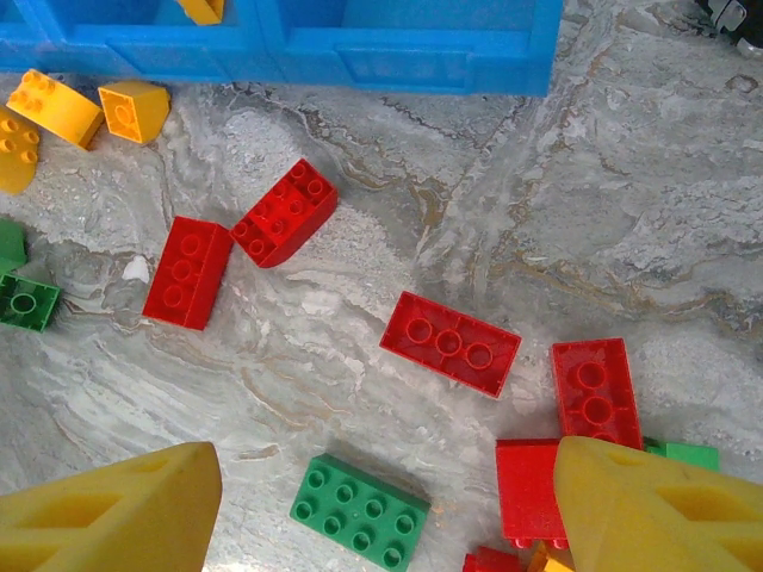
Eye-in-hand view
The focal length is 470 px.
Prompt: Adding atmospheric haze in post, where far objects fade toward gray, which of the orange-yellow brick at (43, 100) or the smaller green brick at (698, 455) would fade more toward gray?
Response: The orange-yellow brick.

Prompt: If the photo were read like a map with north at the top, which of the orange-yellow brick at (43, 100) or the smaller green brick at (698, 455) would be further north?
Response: The orange-yellow brick.

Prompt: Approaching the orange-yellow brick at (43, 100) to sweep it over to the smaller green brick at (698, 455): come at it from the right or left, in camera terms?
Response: Left.

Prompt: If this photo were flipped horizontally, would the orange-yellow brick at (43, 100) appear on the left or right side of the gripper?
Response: Right.

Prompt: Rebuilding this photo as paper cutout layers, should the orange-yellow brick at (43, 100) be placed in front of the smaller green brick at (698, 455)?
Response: No.

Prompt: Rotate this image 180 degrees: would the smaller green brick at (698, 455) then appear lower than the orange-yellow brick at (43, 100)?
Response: No.

